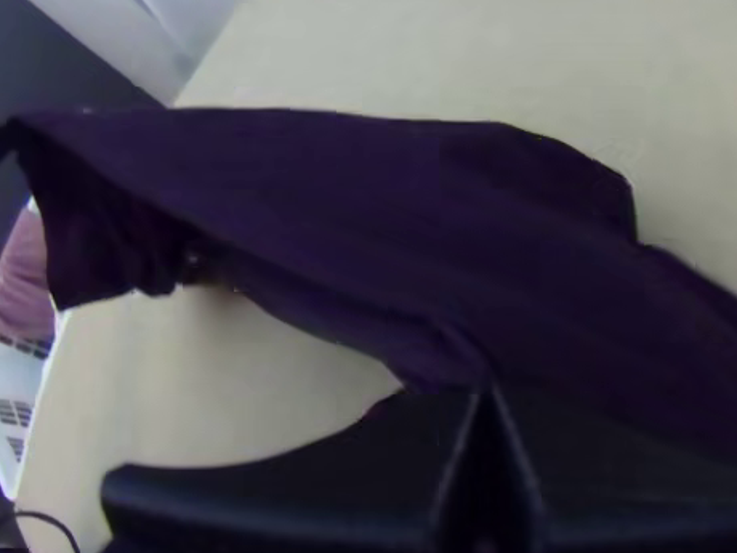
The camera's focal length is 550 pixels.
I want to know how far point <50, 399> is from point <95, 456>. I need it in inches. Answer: 5.9in.
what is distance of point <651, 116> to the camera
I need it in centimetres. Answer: 28.4cm.
